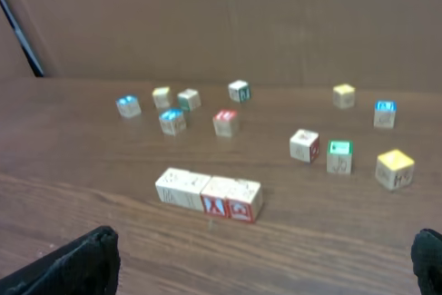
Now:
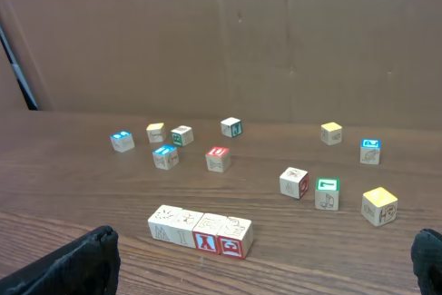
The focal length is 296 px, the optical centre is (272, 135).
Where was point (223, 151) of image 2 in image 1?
[231, 114]
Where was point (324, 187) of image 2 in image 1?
[336, 150]
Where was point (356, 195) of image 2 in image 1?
[370, 159]
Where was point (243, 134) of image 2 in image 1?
[252, 99]
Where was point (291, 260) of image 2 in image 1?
[302, 223]
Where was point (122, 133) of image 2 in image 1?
[128, 99]
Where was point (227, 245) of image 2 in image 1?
[236, 209]
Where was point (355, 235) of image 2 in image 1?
[368, 199]
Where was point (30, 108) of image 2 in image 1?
[36, 75]
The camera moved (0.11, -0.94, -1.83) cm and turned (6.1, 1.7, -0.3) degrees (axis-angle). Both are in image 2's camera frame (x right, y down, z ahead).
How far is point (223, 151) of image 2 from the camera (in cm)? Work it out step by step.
Same point in image 1: (231, 114)
Lens distortion: small
Without the rotation = (231, 114) rotated by (-6.1, -1.7, 0.3) degrees = (222, 145)
Shift in y = 145 − 151 = -6 px, too small to triangulate
Estimated depth ≈ 48.6 cm
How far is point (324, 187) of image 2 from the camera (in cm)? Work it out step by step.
Same point in image 1: (336, 150)
Lens distortion: small
Without the rotation = (336, 150) rotated by (-6.1, -1.7, 0.3) degrees = (327, 182)
Shift in y = 182 − 187 = -5 px, too small to triangulate
Estimated depth ≈ 37.7 cm
